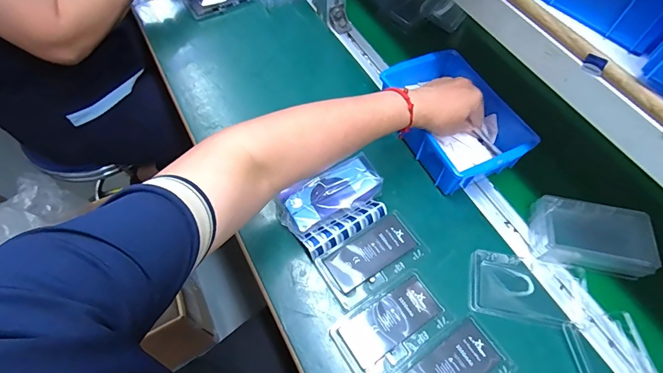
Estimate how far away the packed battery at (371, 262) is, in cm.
45.9
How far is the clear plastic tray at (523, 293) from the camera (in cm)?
44.3
